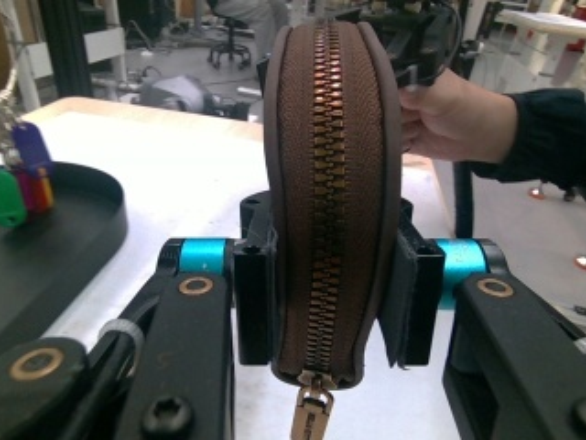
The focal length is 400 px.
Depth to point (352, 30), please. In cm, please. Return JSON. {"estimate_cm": 8.7}
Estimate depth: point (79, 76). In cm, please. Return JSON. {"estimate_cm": 121.3}
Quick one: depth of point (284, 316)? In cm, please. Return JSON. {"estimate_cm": 9.0}
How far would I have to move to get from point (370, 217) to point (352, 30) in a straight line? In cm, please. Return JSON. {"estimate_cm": 4.2}
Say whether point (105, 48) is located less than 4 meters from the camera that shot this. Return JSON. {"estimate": true}
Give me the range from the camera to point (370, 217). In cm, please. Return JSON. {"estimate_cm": 8.0}
